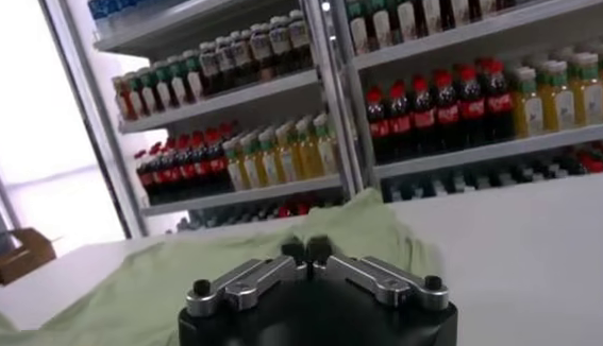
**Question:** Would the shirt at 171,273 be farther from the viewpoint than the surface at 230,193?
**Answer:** no

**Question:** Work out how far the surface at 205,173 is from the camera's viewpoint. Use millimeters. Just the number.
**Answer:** 1367

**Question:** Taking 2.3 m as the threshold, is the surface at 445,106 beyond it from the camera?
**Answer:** no

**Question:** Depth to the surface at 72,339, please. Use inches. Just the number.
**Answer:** 18.1

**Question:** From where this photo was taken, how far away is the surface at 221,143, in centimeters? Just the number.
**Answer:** 135.2

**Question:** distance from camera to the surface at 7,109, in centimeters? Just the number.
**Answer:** 244.5

